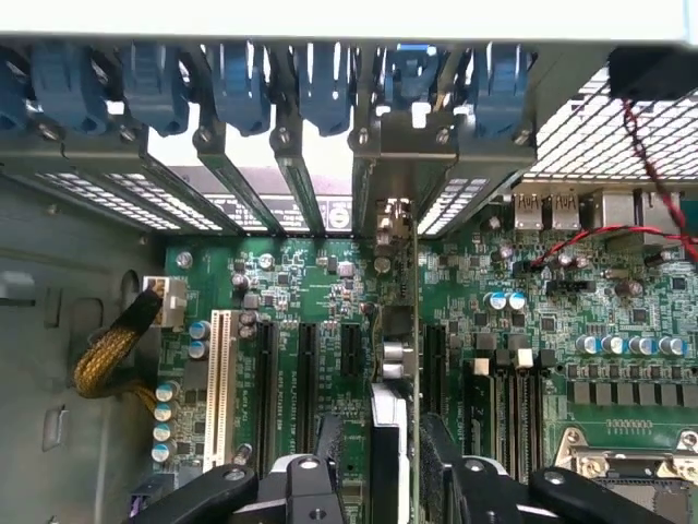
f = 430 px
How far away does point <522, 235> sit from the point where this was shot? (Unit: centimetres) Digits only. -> 22
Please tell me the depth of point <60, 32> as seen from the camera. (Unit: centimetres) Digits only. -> 7
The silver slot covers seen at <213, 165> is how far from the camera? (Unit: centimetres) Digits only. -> 12
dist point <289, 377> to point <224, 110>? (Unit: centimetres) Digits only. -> 14
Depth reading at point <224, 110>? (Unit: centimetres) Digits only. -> 10
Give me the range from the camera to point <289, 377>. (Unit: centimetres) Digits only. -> 21
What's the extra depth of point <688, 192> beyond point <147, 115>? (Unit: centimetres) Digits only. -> 10
